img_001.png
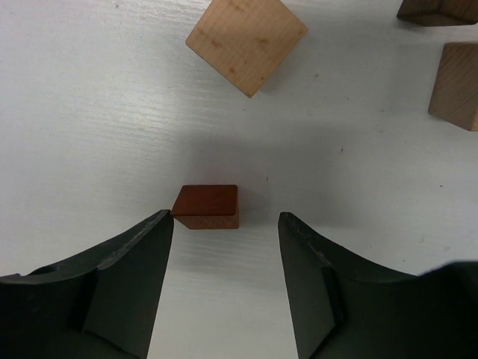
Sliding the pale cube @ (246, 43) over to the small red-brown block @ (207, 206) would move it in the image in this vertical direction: down.
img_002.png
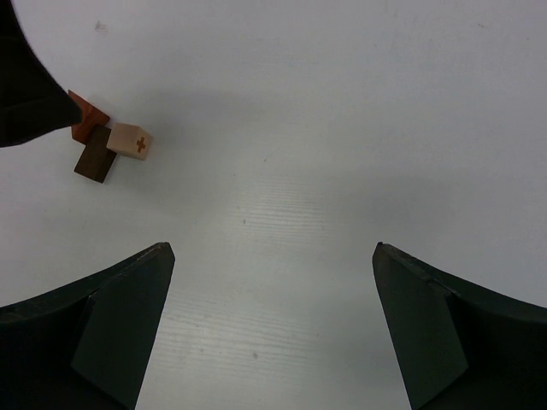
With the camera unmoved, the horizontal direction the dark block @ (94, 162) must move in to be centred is right.
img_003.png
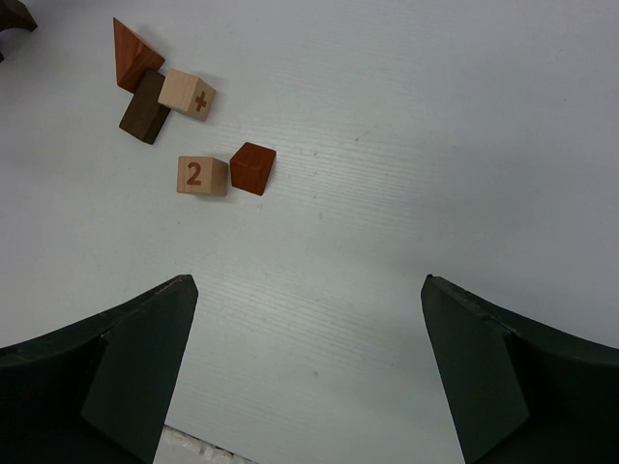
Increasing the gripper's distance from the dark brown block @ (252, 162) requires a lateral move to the right.
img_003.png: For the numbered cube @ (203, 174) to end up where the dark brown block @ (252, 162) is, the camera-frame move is 3.9cm right, 1.1cm up and 0.4cm forward.
